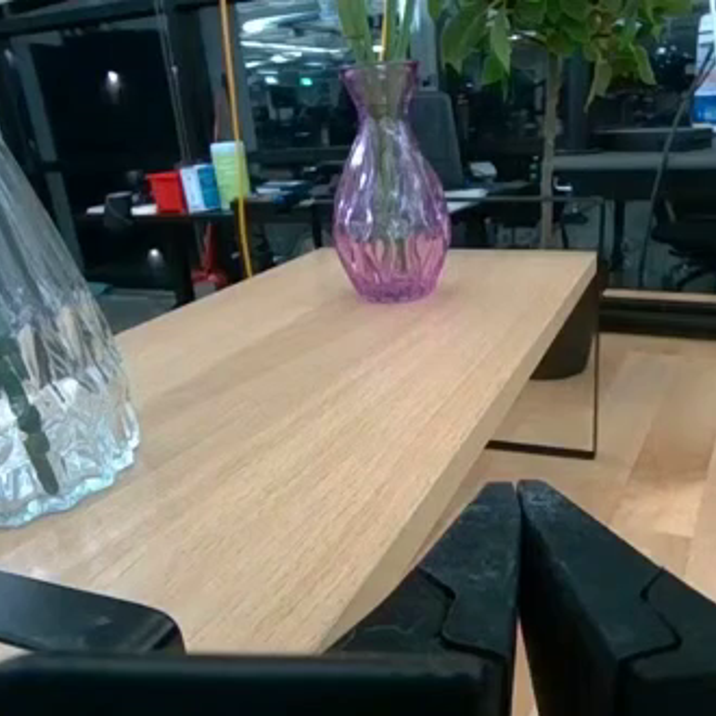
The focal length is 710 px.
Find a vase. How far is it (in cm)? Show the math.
Location: (389, 198)
Edges: (392, 64), (392, 300)
Span in pixels = 300 - 64 = 236 px
Real span: about 10.9 cm
Distance = focal length * real span / span in pixels = 710 * 10.9 / 236 = 32.8 cm
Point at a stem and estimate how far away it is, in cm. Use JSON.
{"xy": [552, 57], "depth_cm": 51.3}
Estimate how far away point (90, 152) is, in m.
4.28
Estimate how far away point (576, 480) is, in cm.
47.4
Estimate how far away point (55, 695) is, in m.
0.04
